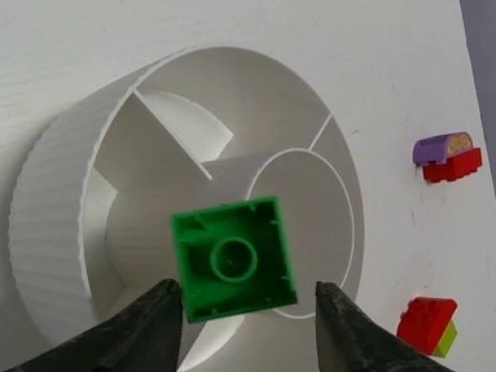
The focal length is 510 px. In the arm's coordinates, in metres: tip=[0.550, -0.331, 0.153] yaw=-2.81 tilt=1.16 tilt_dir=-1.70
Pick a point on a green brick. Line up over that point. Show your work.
Green brick: at (235, 254)
Spot straight below the gripper: (247, 292)
Gap right in the picture ~ -0.010 m
Gap up in the picture ~ 0.011 m
Picture right, in the arm's axes = (cos(yaw), sin(yaw)) = (cos(-2.81), sin(-2.81)) = (-0.946, -0.326)
Picture up, in the arm's axes = (-sin(yaw), cos(yaw)) = (0.326, -0.946)
Move = gap right * picture right + gap up * picture up = -0.010 * (-0.946, -0.326) + 0.011 * (0.326, -0.946) = (0.013, -0.007) m
Target = tip + move = (0.550, -0.331) + (0.013, -0.007) = (0.563, -0.338) m
Length of the move = sqrt(0.013**2 + (-0.007)**2) = 0.015 m
Lined up before the move (within 0.02 m)? 0.015 < 0.02, so yes
